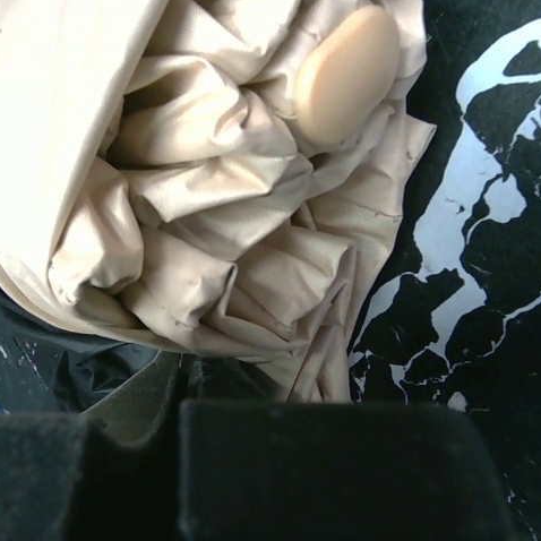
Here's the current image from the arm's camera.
Question: What's the fingertip-to-target distance if the target is the tan fabric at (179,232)?
Answer: 6.7 cm.

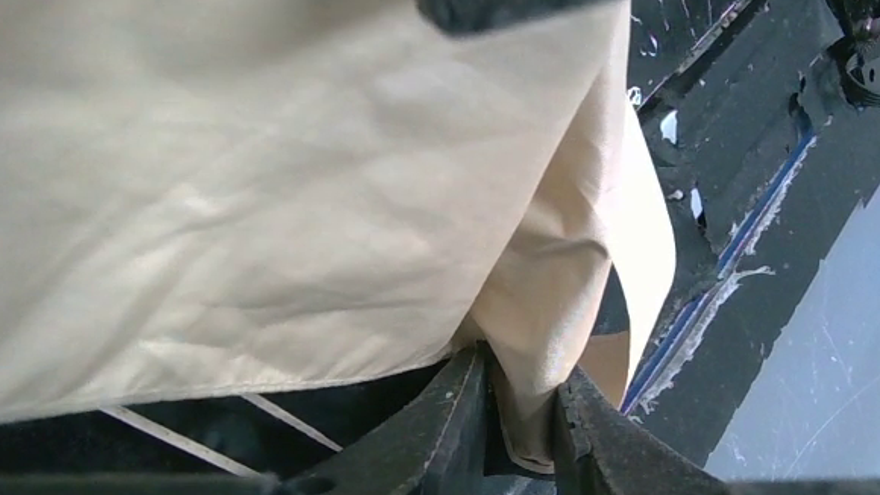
Question: What's the fingertip-to-target distance if the target is the tan fabric at (245,189)?
Answer: 6.8 cm.

